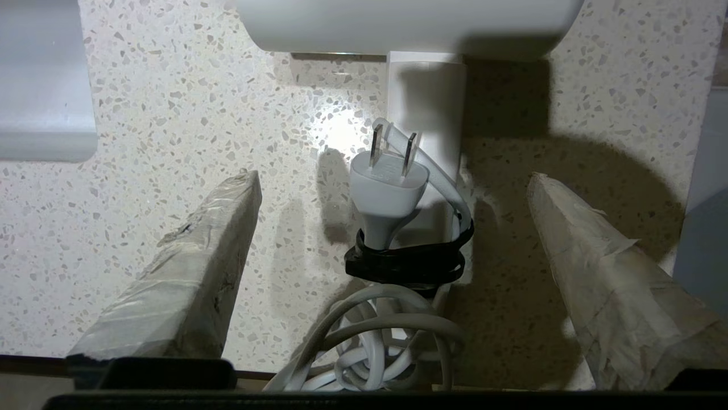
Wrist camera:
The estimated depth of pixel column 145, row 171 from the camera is 21.2 cm.
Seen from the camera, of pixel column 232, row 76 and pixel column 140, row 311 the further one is pixel column 232, row 76.
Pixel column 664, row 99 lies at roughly 17.7 cm from the camera.
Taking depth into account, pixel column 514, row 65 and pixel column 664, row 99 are 7.4 cm apart.
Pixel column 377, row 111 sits 19.3 cm from the camera.
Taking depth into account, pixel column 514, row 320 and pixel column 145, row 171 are 22.8 cm apart.
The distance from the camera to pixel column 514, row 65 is 18.1 cm.
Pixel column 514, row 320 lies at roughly 20.7 cm from the camera.
